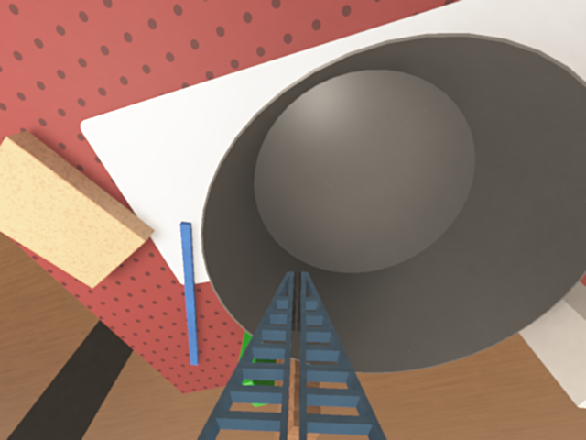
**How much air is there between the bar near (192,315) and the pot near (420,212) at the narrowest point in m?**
0.074 m.

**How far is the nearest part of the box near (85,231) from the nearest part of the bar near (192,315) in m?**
0.030 m.

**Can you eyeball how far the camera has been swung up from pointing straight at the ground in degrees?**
31°.

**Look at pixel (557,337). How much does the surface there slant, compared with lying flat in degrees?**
90°.

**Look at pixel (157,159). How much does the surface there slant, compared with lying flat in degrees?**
0°.

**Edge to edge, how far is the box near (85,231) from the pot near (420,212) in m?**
0.115 m.

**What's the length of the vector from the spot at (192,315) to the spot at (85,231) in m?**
0.165 m.

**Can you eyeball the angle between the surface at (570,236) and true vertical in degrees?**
7°.

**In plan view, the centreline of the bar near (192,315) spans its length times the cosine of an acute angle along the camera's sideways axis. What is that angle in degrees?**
81°.

